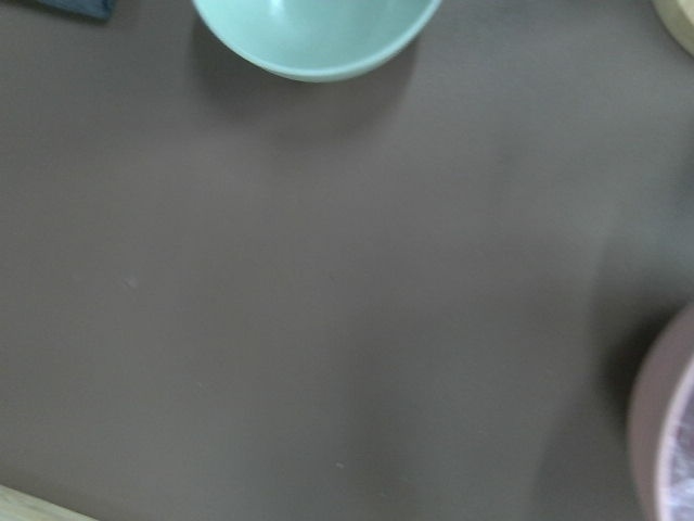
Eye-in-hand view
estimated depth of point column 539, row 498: 11.6 inches
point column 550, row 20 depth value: 11.4 inches
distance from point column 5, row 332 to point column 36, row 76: 6.4 inches
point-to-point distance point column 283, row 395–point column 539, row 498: 6.4 inches
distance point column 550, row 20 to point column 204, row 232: 9.4 inches
